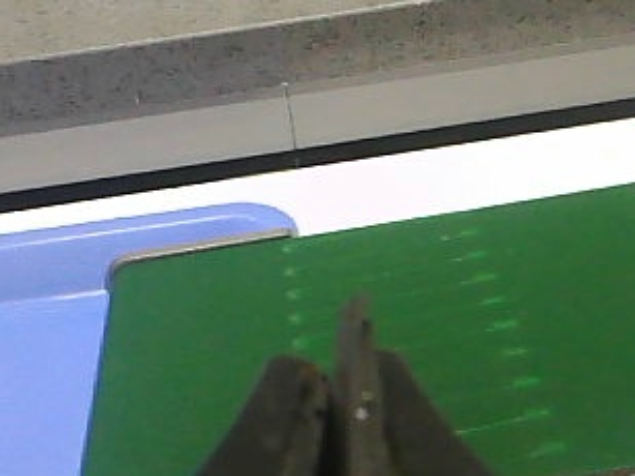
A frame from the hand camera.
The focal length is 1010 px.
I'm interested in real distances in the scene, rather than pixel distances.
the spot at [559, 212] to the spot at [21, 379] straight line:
26.0 centimeters
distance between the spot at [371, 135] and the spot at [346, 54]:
5.7 centimeters
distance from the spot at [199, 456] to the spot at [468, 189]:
27.6 centimeters
